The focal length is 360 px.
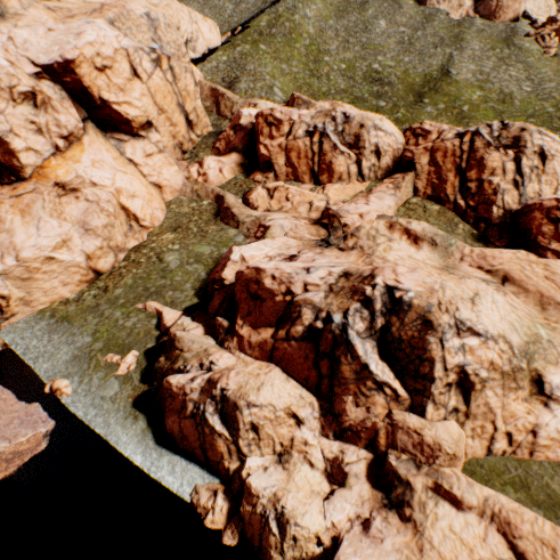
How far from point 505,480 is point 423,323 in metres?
8.70

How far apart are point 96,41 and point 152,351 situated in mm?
29072

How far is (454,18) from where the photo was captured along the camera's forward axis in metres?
71.1

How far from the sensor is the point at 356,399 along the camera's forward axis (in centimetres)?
1885

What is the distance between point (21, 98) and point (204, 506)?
112ft

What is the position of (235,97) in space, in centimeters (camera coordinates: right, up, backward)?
(-636, 2653, -5191)

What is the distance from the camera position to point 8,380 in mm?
24969

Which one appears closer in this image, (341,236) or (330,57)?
(341,236)

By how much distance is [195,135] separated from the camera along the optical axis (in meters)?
47.3

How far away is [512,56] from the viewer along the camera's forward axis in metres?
60.7

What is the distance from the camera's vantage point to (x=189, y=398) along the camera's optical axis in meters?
20.4

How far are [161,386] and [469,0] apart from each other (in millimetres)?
96566

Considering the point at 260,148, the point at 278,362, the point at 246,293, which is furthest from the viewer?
the point at 260,148

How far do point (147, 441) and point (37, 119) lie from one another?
29017 mm

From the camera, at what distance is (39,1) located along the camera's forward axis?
39.1 meters

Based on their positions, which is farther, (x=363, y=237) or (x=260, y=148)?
(x=260, y=148)

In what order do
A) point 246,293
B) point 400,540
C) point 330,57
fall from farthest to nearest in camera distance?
point 330,57 → point 246,293 → point 400,540

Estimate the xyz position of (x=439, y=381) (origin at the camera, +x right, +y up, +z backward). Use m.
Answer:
(7.92, -4.98, -17.88)

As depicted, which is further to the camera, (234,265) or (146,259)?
(146,259)

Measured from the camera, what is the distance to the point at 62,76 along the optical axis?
33.2 m

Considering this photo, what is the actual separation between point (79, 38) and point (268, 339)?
32608 millimetres

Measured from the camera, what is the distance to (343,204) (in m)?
36.6

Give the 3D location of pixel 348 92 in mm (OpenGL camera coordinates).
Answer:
(11236, 30588, -57205)
